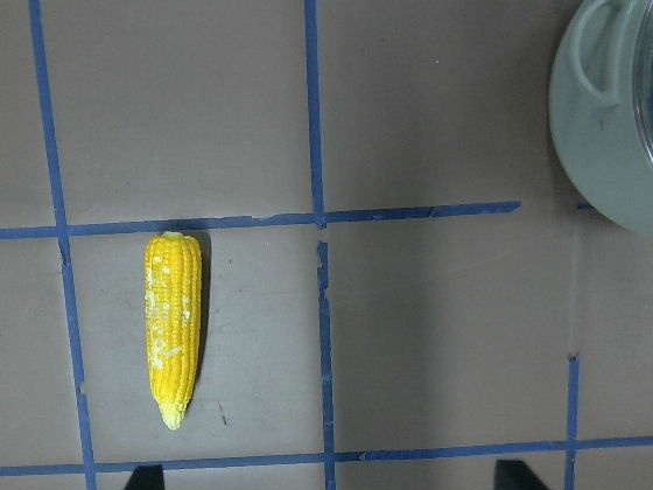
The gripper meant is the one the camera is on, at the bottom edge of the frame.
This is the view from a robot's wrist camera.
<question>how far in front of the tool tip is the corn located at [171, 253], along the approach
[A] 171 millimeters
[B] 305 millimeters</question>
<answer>B</answer>
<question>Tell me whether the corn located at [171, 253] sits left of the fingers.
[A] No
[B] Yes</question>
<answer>B</answer>
